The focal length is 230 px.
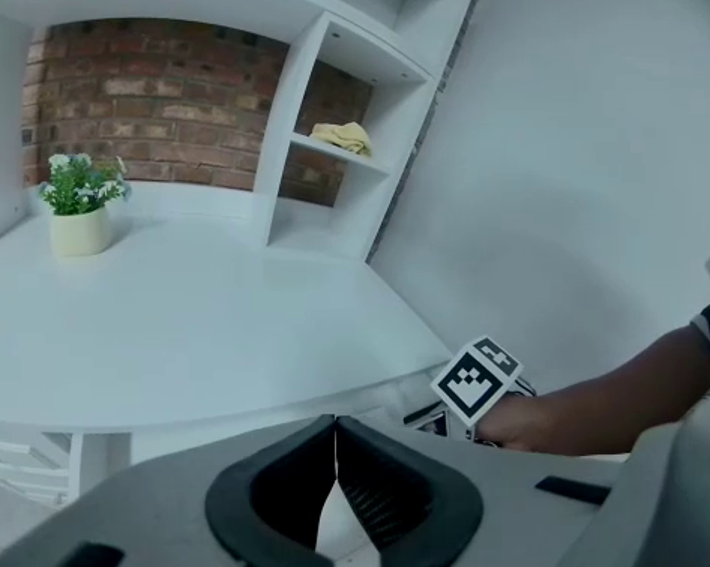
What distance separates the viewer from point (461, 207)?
75.2 cm

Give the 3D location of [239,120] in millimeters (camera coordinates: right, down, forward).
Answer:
(-320, -482, 539)

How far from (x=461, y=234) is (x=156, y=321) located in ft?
2.763

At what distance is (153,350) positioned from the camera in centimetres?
20.2

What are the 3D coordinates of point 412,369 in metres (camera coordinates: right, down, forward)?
(0.095, 0.139, 0.352)

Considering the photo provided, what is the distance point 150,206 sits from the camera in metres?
0.463

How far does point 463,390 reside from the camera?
21.8 cm

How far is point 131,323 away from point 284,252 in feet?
1.149

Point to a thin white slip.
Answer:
(341,534)

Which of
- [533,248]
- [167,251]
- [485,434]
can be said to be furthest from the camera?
[533,248]

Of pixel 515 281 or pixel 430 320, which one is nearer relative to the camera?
pixel 515 281

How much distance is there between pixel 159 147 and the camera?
0.460 meters

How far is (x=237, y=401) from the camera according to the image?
20.3cm

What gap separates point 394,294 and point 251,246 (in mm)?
360

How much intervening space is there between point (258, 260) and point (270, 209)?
0.365 feet

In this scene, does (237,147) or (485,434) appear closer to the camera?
(485,434)

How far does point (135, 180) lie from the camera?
1.519 feet

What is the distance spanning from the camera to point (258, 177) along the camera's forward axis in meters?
0.549
